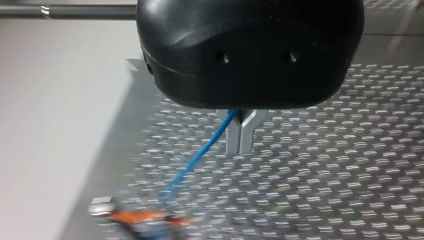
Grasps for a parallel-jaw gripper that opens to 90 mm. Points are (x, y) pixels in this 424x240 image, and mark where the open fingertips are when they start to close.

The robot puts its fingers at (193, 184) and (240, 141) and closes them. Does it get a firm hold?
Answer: No

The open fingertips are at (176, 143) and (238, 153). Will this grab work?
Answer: No

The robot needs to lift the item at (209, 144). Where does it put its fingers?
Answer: [[181, 168], [229, 130]]

